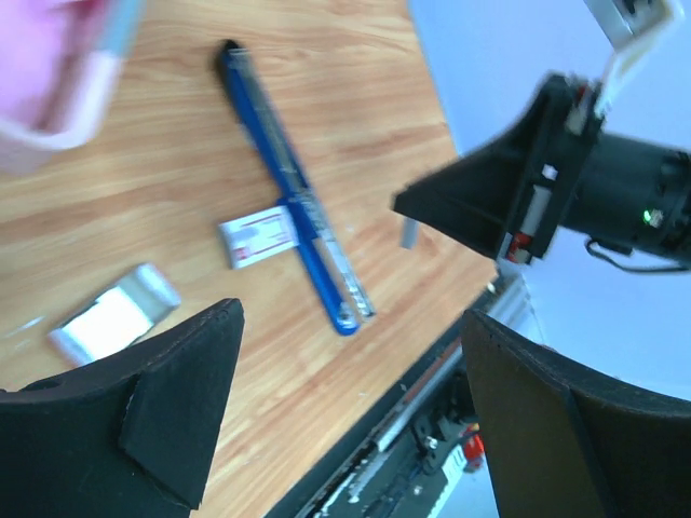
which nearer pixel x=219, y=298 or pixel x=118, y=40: pixel x=118, y=40
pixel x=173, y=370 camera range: 9 centimeters
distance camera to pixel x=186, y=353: 10 centimeters
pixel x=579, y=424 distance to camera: 7 centimeters
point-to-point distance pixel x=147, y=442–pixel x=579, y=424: 8 centimeters
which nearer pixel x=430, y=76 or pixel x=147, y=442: pixel x=147, y=442
